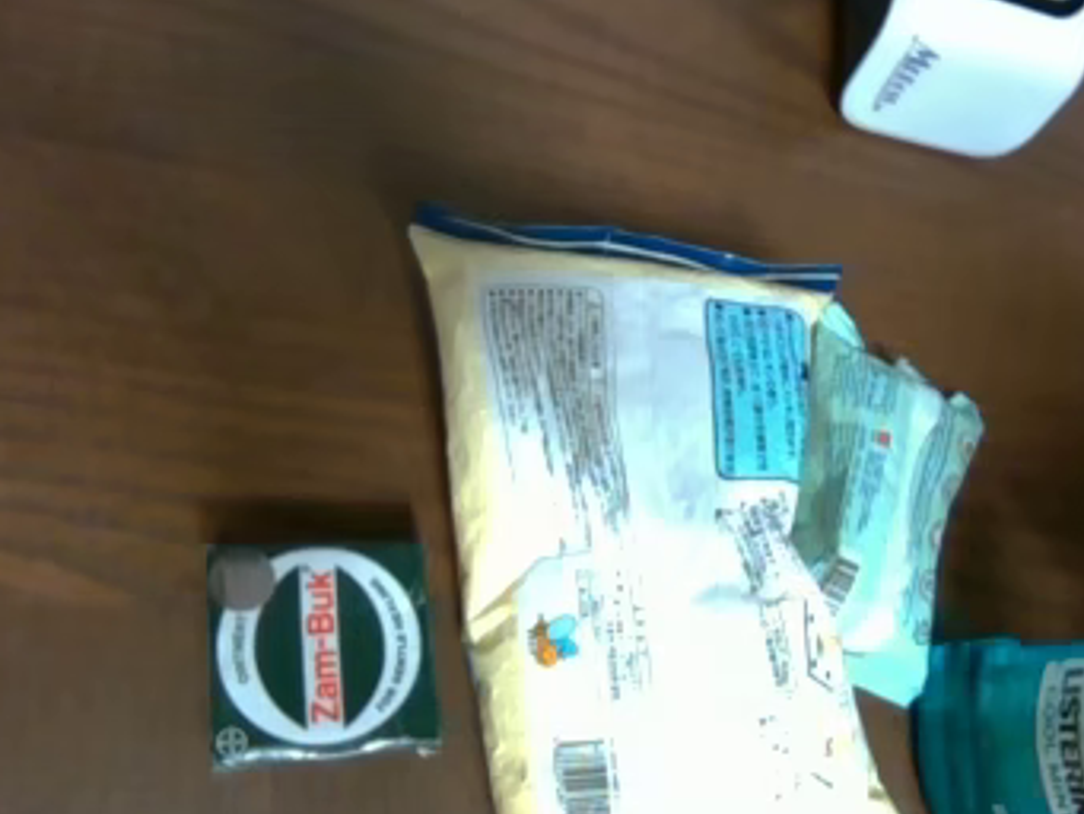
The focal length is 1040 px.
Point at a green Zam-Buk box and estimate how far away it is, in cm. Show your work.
Location: (322, 605)
Endpoints: (214, 657), (429, 642)
Size in pixels = sqrt((429 - 214)^2 + (657 - 642)^2) = 216 px
Physical size ≈ 5.8 cm
Distance = focal length * physical size / size in pixels = 1040 * 5.8 / 216 = 27.9 cm
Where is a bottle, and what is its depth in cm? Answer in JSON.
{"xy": [1079, 736], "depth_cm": 30.1}
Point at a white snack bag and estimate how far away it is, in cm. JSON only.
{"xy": [659, 682], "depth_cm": 30.7}
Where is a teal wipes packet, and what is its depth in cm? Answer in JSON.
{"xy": [894, 434], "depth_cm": 36.0}
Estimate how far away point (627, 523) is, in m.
0.301
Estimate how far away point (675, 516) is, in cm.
29.7
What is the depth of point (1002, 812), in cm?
33.3
